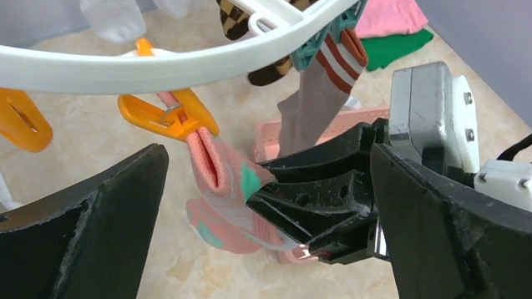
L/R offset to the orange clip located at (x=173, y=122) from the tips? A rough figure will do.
Left 4 centimeters.
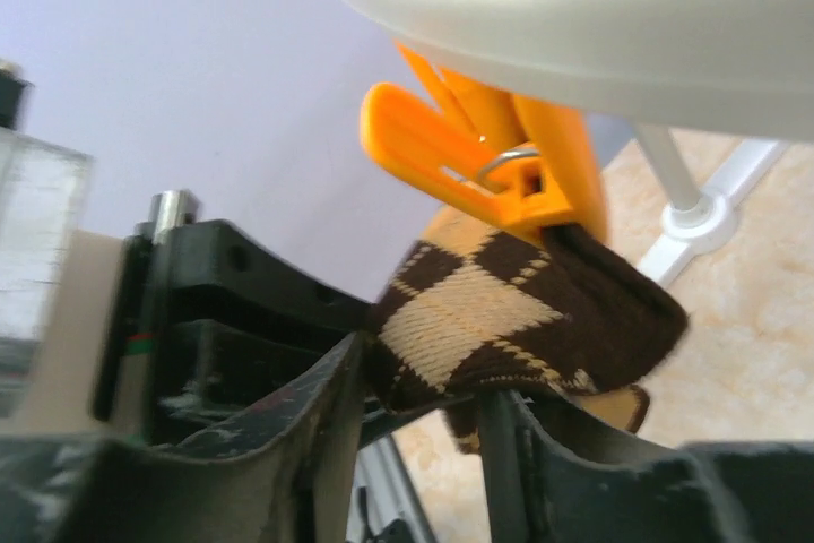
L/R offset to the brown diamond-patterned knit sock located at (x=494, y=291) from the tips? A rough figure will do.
Right 2 centimeters.
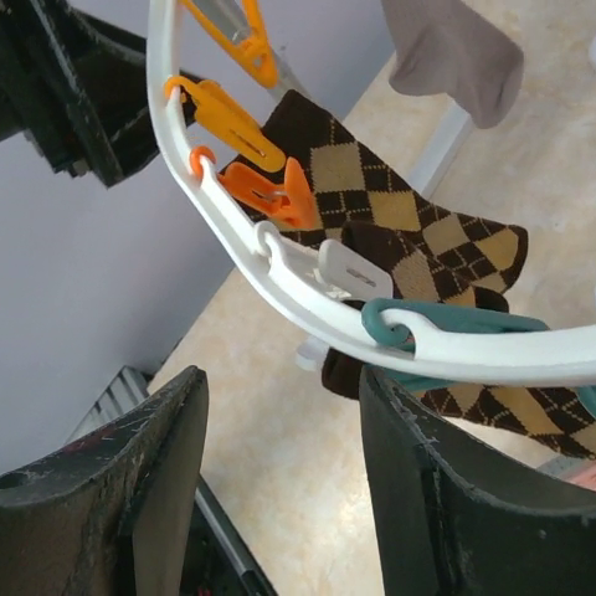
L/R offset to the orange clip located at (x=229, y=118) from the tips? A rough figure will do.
Left 3 centimeters.
